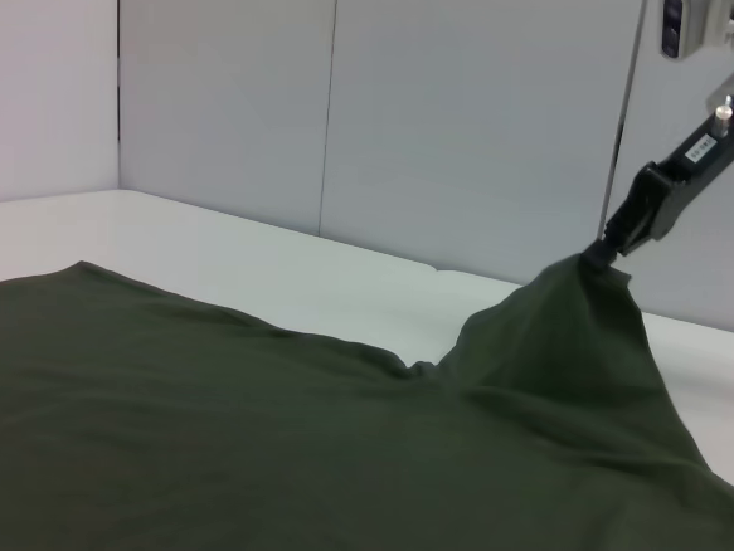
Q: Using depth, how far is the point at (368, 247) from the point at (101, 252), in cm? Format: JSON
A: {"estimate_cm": 33.1}
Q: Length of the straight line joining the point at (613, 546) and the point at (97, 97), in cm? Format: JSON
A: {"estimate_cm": 95.2}
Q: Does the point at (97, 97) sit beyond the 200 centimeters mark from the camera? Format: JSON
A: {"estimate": false}
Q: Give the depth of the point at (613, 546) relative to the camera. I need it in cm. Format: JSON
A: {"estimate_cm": 40.7}
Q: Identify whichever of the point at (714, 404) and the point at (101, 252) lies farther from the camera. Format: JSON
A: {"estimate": "point at (101, 252)"}
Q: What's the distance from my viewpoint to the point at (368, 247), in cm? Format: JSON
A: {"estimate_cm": 99.6}
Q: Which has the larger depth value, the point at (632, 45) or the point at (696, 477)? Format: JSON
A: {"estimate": "point at (632, 45)"}
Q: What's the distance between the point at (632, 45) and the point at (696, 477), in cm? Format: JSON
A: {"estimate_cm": 48.3}
